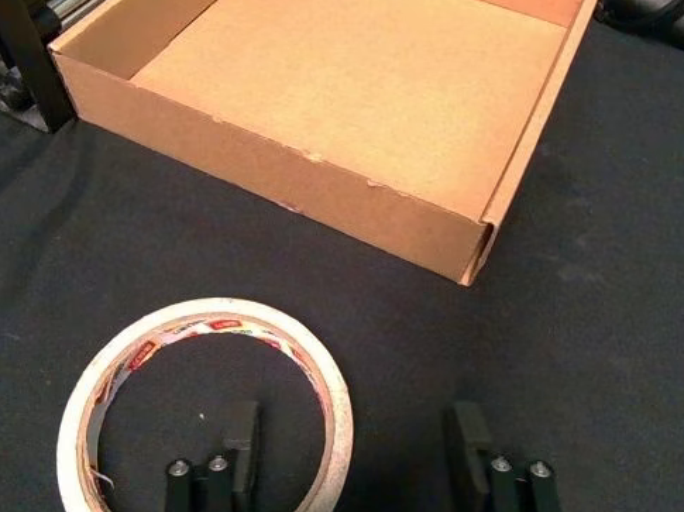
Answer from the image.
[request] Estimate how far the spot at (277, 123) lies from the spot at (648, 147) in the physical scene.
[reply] 0.178 meters
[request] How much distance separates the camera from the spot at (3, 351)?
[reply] 0.194 meters
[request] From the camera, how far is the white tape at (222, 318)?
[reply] 0.199 meters
